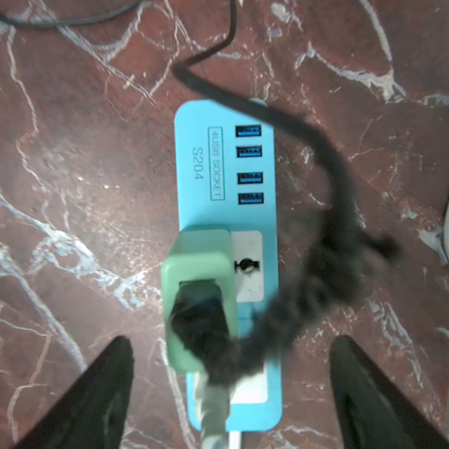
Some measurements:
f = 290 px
**Question:** what's the in-plane offset to the sharp power strip near (194, 207) from the tool tip's line
A rough figure will do.
**Answer:** To aim the arm at the sharp power strip near (194, 207), jog it 19 millimeters to the left and 12 millimeters up.

**Question:** How far is the sharp power strip near (194, 207) from where the picture was taken? A rough figure will do.
**Answer:** The sharp power strip near (194, 207) has a depth from the camera of 147 millimeters.

